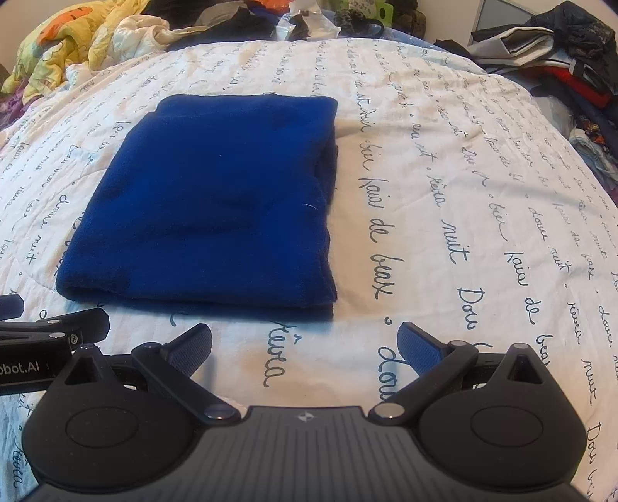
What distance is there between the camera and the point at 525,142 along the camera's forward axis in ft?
1.154

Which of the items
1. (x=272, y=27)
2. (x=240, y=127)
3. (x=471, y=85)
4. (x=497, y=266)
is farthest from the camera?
(x=272, y=27)

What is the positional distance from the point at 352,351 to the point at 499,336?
111 mm

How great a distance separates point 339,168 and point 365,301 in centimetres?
13.5

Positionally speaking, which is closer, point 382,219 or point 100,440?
point 100,440

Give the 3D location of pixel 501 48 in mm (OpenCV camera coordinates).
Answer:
(998, -1060, 915)

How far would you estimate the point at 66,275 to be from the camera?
15.6 cm

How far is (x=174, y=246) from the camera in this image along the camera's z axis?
18.3 centimetres

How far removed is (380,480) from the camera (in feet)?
0.121

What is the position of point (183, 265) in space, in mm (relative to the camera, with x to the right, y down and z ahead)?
(-78, 6, 175)

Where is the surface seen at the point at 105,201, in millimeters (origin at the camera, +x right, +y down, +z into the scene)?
(-168, -46, 198)

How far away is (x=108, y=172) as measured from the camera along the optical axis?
0.700ft

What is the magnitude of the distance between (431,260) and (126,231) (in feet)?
0.758

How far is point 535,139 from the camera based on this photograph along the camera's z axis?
371 millimetres

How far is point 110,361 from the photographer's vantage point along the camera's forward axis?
72 mm

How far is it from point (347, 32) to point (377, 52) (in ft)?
1.094

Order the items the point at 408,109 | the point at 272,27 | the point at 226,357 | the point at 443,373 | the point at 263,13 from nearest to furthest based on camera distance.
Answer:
the point at 443,373, the point at 226,357, the point at 408,109, the point at 272,27, the point at 263,13

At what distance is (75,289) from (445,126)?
447 millimetres

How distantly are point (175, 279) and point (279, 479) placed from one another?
0.154 m

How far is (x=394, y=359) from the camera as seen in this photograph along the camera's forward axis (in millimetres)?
163

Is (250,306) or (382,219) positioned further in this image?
(382,219)

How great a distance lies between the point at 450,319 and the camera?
0.178 meters

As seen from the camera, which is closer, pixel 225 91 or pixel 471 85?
pixel 225 91
